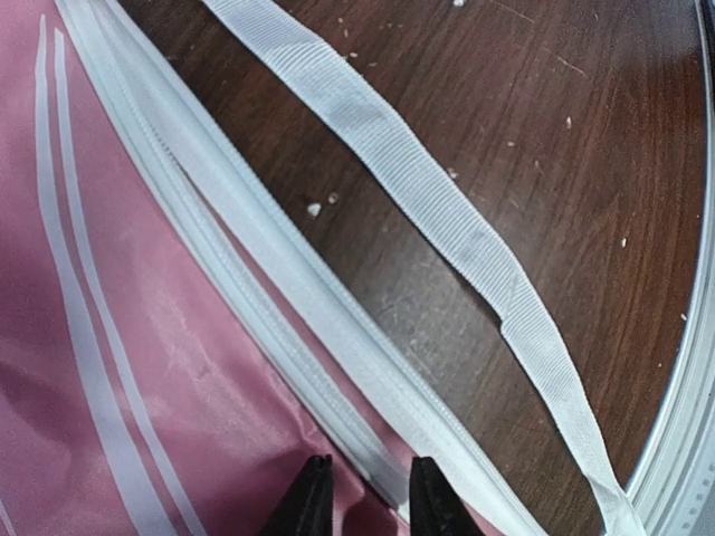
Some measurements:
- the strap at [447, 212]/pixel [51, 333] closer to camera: pixel [51, 333]
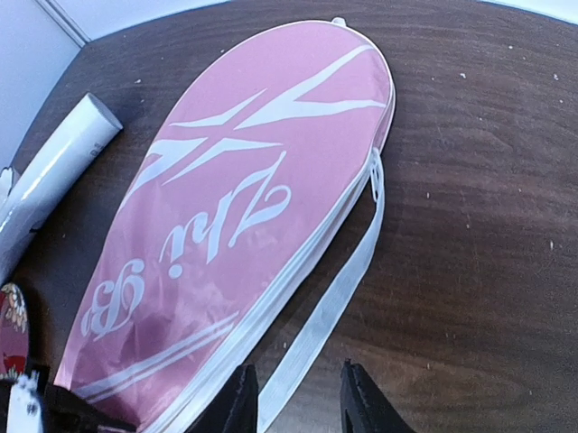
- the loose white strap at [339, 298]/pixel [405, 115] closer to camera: loose white strap at [339, 298]
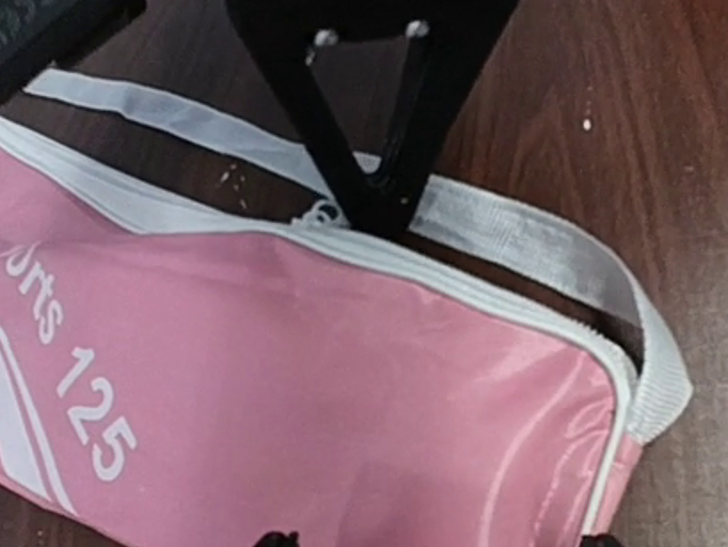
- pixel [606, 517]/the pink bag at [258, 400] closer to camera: pixel [606, 517]
